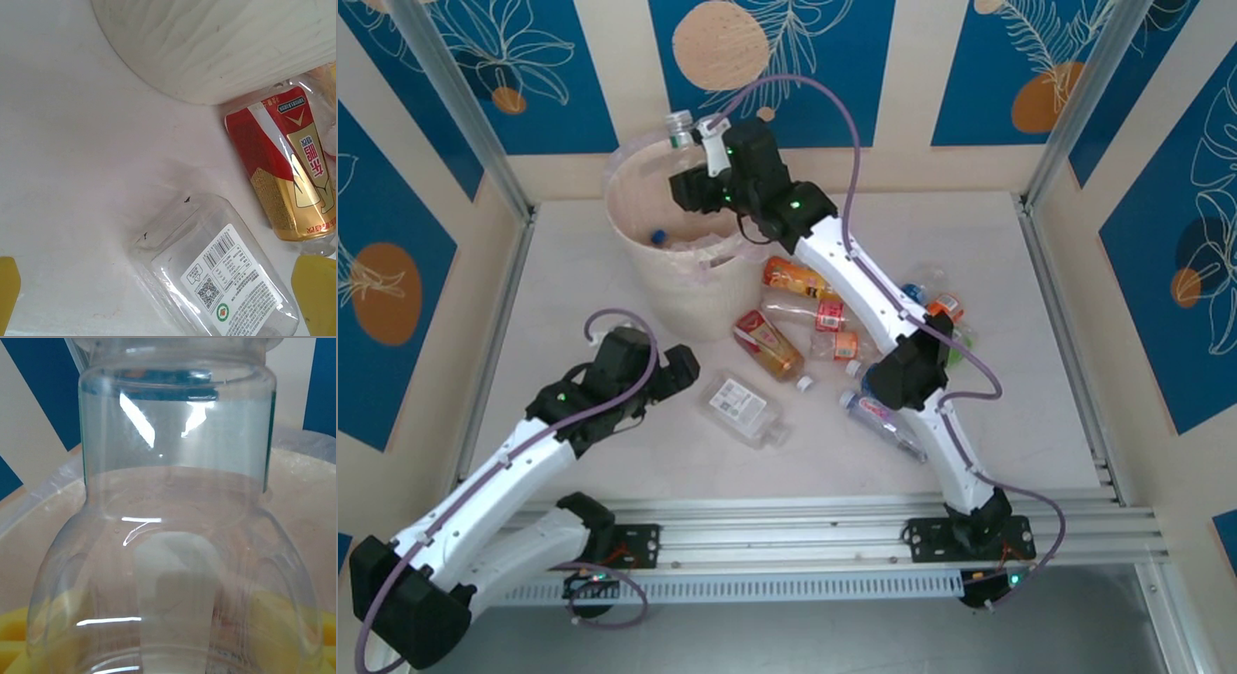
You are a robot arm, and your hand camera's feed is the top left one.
Query: The white-labelled bottle seen at (220, 280) — left of the gripper or not?
A. Yes
B. No
Result: B. No
Query: Approach-axis distance from fingertips to the white-labelled bottle seen at (220, 280), please.
A. 0.4 inches
B. 1.6 inches
C. 0.8 inches
D. 3.2 inches
Result: D. 3.2 inches
Query: up/down in my cam frame to face the white-labelled bottle seen at (220, 280)
A. up
B. down
Result: B. down
